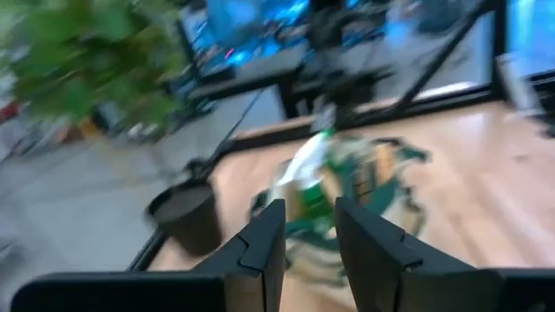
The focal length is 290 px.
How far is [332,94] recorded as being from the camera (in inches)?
28.72

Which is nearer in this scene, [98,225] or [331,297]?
[331,297]

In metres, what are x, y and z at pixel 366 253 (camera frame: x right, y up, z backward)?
(0.023, -0.026, -0.074)

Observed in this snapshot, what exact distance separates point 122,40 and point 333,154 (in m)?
0.288

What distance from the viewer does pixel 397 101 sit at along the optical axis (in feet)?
2.519

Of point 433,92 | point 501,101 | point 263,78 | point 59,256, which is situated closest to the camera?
point 501,101

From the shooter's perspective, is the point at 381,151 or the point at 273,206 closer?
the point at 273,206

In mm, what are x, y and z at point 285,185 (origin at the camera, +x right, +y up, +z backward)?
(10, -36, -349)

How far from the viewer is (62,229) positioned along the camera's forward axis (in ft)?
8.897

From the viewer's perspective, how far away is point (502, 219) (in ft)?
1.176

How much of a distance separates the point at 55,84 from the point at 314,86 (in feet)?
3.127

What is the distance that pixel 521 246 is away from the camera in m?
0.318

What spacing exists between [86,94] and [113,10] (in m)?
0.095

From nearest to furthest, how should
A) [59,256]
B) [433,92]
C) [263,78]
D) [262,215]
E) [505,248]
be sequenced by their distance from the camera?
[262,215] < [505,248] < [433,92] < [263,78] < [59,256]

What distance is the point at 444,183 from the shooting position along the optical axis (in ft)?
1.487

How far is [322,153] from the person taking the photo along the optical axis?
0.382 metres

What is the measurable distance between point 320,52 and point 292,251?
0.407 m

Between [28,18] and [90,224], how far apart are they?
114.82 inches

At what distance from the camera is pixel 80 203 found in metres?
3.191

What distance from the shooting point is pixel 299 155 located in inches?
14.72

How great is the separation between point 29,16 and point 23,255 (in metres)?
3.157

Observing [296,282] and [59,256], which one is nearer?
[296,282]

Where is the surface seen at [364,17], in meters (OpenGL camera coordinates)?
(0.156, 0.250, -0.512)
